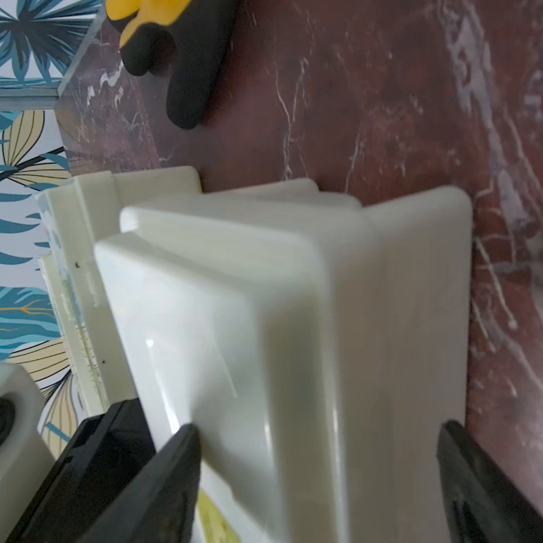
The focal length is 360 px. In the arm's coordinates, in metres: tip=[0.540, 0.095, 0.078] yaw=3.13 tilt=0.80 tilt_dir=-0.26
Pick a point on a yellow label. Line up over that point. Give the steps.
Yellow label: pixel (220, 537)
Going straight down, the gripper lands at: (321, 439)
Gap right in the picture ~ -0.022 m
Gap up in the picture ~ -0.034 m
Picture right, in the arm's axes = (cos(yaw), sin(yaw)) = (cos(3.13), sin(3.13)) = (-1.000, 0.012)
Picture up, in the arm's axes = (-sin(yaw), cos(yaw)) = (-0.012, -1.000)
Move = gap right * picture right + gap up * picture up = -0.022 * (-1.000, 0.012) + (-0.034) * (-0.012, -1.000) = (0.022, 0.034) m
New position = tip + move = (0.540, 0.095) + (0.022, 0.034) = (0.562, 0.129) m
Distance to move = sqrt(0.022**2 + 0.034**2) = 0.040 m
Lined up already (within 0.02 m)? 0.040 >= 0.02, so no
